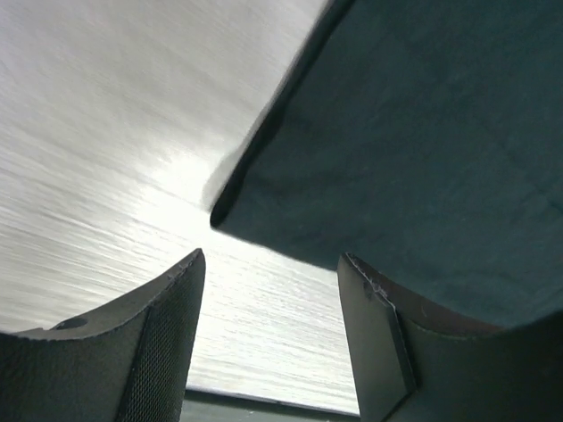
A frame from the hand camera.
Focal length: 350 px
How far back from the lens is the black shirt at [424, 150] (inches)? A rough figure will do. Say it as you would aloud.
Nine inches
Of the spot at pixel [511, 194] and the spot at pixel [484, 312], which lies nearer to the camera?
The spot at pixel [511, 194]
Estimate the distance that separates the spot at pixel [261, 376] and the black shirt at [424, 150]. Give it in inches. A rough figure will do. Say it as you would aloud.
Ten inches
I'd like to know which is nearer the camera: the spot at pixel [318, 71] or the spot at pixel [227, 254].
The spot at pixel [318, 71]
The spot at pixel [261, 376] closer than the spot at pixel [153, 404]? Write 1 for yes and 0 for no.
0
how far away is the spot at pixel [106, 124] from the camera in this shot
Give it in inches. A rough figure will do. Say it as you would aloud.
Seven inches
